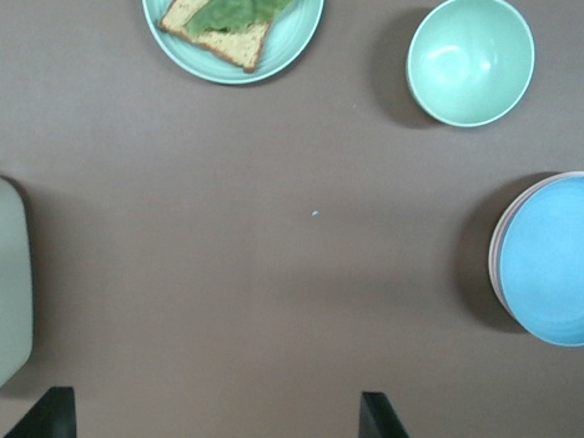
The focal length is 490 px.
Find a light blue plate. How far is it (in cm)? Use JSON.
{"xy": [570, 261], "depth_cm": 59.0}
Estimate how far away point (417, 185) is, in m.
0.584
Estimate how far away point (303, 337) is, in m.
0.616
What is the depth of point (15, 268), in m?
0.540
